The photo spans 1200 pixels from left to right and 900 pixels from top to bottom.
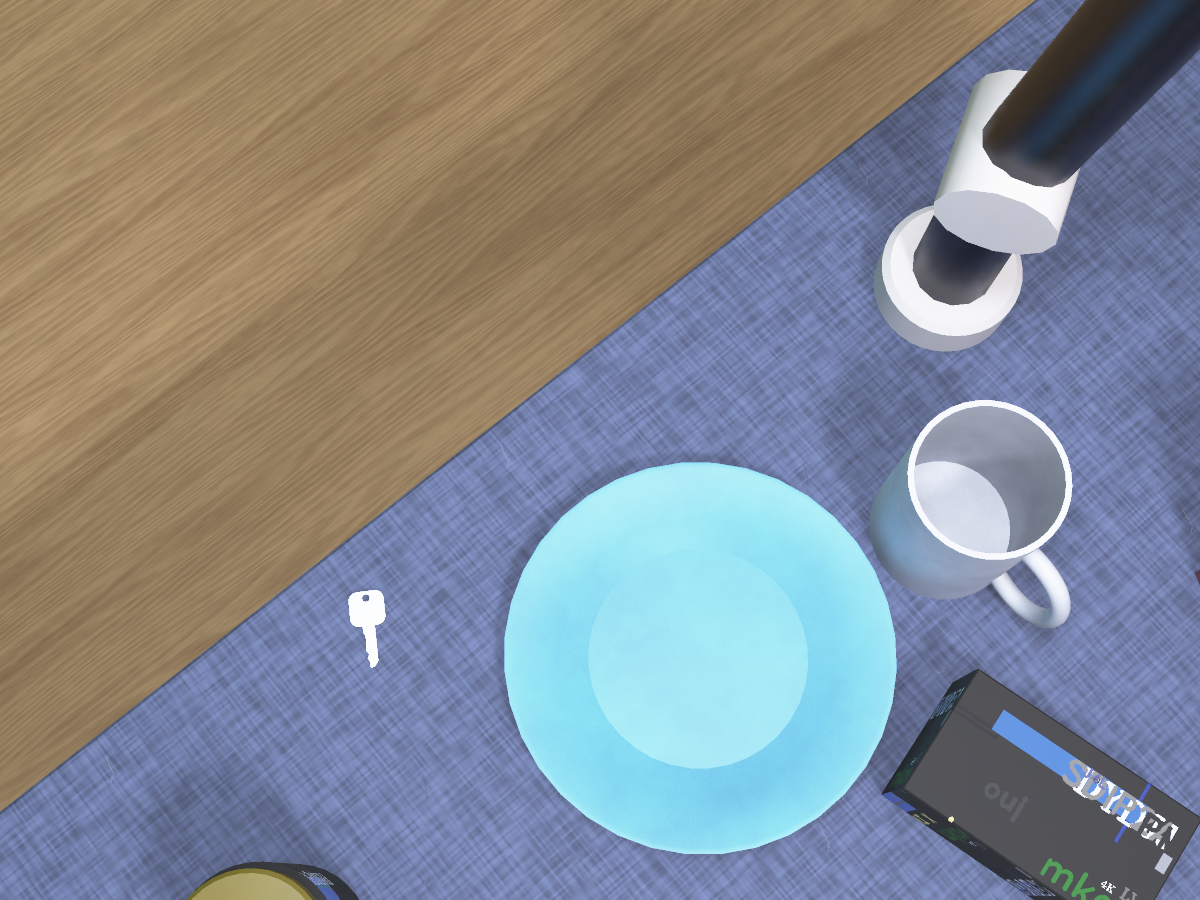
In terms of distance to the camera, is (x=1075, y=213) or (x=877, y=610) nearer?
(x=877, y=610)

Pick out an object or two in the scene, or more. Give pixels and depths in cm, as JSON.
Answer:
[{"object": "key", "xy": [368, 619], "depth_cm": 87.4}]

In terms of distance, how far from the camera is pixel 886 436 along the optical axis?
90.5 cm

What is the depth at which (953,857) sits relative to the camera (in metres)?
0.848

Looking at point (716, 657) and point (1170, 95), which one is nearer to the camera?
point (716, 657)

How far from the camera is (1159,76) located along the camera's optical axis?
2.054 ft

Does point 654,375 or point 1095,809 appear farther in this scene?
point 654,375

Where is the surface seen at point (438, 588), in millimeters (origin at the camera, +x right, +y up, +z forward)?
(-87, -74, 882)

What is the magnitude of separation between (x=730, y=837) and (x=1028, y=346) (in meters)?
0.320

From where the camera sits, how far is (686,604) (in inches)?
34.50

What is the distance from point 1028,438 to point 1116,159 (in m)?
0.229

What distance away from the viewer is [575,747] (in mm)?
848

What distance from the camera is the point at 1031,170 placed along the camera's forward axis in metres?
0.720

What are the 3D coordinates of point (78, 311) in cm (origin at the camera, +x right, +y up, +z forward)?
(-52.8, 14.0, 166.5)

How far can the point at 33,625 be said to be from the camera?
1583mm

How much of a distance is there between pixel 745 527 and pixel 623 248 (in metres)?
0.844

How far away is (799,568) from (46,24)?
1.227m

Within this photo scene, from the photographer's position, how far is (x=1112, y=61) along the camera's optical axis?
0.623 m
